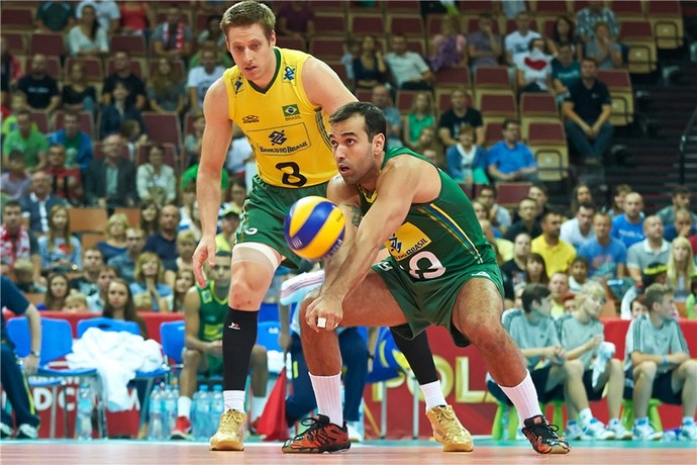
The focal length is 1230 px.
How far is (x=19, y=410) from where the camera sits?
32.3 ft

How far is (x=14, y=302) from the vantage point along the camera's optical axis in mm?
9992

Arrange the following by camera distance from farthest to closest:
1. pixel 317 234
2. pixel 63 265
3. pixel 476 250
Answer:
pixel 63 265 > pixel 476 250 > pixel 317 234

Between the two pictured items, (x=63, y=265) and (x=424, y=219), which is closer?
(x=424, y=219)

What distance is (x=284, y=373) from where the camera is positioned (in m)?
9.85

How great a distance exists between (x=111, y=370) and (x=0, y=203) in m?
3.80

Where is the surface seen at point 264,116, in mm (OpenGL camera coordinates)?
(-455, 624, -6656)

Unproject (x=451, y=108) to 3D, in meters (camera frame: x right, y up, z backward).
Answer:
(1.37, 1.65, -16.48)

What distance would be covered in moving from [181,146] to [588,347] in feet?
23.3

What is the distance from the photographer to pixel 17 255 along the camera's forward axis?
12.9 metres

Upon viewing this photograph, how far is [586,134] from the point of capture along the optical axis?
56.4ft

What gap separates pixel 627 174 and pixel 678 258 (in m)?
4.90

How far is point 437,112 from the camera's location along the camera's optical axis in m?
17.2

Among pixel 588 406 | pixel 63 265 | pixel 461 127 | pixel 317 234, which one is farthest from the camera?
pixel 461 127

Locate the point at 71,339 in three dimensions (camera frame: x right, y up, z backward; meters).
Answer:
(-2.37, -0.91, -10.53)

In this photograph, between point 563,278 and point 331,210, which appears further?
point 563,278

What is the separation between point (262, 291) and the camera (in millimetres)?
6477

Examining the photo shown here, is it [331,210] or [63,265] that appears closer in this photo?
[331,210]

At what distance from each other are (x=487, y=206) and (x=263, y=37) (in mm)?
7784

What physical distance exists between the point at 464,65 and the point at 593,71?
191 cm

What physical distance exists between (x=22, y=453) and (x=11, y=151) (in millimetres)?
9115

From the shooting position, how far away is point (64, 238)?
43.7ft

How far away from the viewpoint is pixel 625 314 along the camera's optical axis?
11.7 metres
